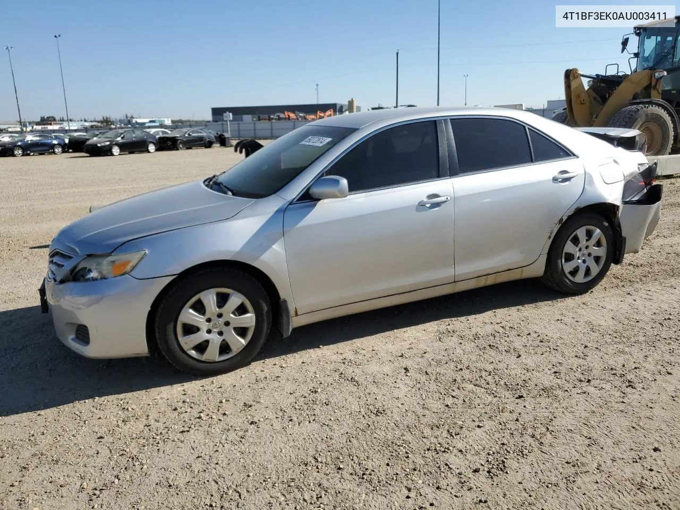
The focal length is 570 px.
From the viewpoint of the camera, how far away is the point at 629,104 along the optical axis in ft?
42.5

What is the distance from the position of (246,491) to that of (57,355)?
7.46 ft

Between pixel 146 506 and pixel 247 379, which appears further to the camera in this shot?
pixel 247 379

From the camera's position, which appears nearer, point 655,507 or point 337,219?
point 655,507

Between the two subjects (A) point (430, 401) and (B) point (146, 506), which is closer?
(B) point (146, 506)

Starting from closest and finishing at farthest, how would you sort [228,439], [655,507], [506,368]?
[655,507] < [228,439] < [506,368]

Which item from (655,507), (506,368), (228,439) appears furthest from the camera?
(506,368)

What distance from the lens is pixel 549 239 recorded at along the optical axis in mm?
4719

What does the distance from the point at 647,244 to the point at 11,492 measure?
6649 mm

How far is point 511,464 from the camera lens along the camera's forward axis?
2760mm

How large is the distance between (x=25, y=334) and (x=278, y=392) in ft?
7.65

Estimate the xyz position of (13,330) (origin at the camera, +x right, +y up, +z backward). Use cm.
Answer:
(-264, -61, -458)

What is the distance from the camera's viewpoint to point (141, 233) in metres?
3.62

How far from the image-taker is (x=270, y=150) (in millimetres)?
4875

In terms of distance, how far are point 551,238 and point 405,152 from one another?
148 cm

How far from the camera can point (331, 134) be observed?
440 cm

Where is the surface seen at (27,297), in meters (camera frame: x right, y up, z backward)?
(-2.97, -0.41, -5.38)

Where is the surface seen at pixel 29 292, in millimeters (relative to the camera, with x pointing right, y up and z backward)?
(-3026, -370, -5516)

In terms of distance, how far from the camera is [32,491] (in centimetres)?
268

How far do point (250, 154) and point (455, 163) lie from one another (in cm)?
245

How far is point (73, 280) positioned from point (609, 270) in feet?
15.9

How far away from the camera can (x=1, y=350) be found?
4.23 m

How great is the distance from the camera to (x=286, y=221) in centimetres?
382
